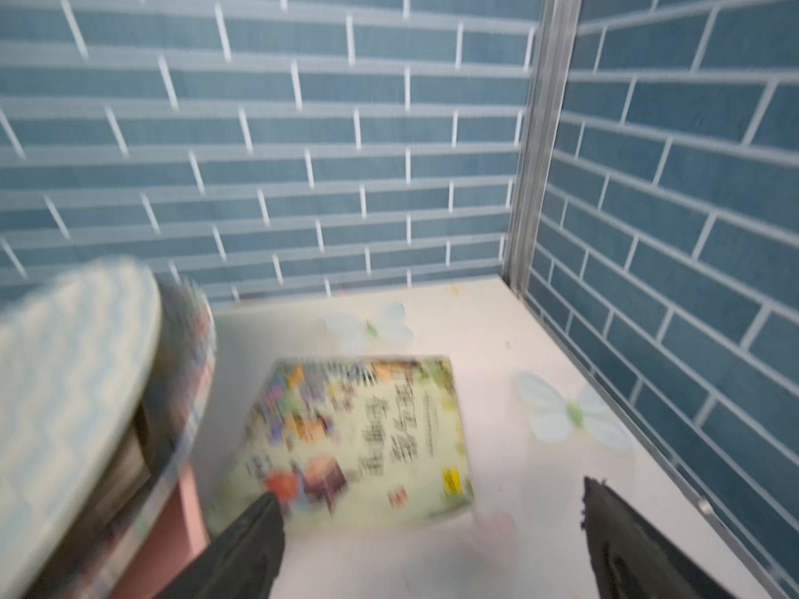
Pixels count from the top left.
fingertip-to-plate @ <43, 379> lateral offset (millimetres; use signs: + is right) ... -217
distance camera to the plate @ <43, 379> (millimetres) ... 188
